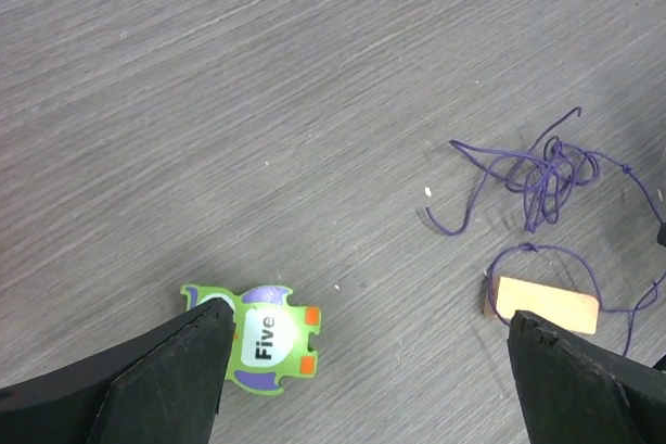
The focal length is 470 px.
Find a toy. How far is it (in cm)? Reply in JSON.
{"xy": [272, 355], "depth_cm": 23.4}
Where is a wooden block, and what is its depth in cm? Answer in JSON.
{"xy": [570, 308], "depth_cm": 29.5}
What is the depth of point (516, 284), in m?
0.28
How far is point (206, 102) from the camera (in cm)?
25.0
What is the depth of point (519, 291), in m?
0.28
